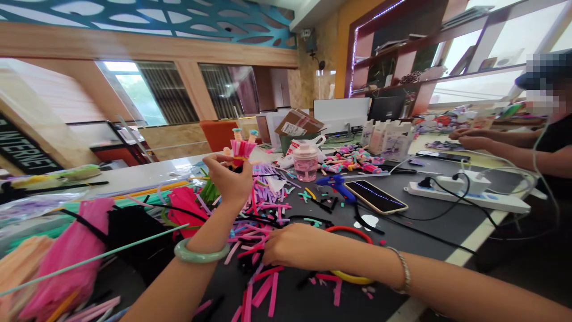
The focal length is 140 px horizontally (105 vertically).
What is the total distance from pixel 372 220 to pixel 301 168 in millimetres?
269

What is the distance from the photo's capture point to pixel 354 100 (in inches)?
46.83

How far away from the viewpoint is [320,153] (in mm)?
676

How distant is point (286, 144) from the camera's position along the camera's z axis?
832 mm

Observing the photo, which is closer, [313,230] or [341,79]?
[313,230]

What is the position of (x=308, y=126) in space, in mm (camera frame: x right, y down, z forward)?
(124, -248, 746)

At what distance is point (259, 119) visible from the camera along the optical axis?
46.48 inches

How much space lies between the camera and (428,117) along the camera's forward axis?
1.300 m

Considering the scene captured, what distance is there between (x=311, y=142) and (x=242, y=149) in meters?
0.455

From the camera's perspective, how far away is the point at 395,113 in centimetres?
160.8

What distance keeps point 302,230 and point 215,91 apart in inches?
121.14

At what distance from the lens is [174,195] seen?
1.452 feet

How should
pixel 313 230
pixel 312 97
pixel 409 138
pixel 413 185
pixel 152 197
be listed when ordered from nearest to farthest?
pixel 313 230 → pixel 413 185 → pixel 152 197 → pixel 409 138 → pixel 312 97

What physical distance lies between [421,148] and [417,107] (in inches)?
45.78

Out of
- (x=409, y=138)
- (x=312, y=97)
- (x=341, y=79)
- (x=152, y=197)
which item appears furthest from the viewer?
(x=312, y=97)

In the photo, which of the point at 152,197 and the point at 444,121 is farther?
the point at 444,121

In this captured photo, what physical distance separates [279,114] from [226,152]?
2.583 ft

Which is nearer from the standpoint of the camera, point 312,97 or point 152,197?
point 152,197

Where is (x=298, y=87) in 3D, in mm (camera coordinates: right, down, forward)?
(278, -2025, 2892)

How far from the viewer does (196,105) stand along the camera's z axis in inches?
92.33

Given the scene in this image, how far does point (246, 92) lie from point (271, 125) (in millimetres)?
4476

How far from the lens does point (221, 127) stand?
4.013 ft

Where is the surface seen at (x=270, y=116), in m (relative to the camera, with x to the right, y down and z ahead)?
(-0.102, -0.418, 0.974)
